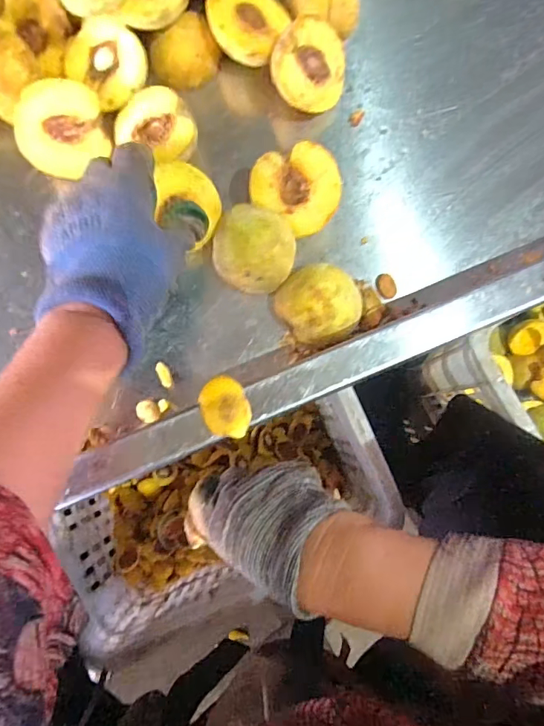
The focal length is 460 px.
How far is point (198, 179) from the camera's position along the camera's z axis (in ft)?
1.123

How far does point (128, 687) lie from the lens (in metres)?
0.401

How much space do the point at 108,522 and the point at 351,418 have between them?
1.188 ft

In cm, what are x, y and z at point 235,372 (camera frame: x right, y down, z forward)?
(-2.7, 0.8, 35.0)

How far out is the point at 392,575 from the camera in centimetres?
25.2

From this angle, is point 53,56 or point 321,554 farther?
point 53,56

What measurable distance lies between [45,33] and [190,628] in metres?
0.513

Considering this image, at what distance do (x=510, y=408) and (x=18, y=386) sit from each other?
1.466 ft

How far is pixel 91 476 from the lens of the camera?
0.288 m

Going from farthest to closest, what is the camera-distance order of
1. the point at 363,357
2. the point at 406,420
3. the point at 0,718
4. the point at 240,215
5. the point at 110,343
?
the point at 406,420, the point at 240,215, the point at 363,357, the point at 110,343, the point at 0,718

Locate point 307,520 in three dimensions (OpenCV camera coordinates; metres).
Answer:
(0.021, 0.095, 0.271)

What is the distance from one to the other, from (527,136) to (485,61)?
0.073 meters

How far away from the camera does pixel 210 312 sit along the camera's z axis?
357 mm

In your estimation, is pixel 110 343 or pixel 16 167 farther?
pixel 16 167

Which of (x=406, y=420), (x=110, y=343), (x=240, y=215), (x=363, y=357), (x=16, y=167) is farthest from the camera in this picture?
(x=406, y=420)

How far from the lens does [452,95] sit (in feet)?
1.292

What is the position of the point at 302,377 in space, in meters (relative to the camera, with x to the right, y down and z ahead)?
(0.020, 0.010, 0.298)

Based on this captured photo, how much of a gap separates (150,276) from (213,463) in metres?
0.387

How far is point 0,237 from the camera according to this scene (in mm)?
363

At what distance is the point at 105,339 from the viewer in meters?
0.256

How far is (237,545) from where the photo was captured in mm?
290

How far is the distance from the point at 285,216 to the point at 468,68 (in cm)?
21.2
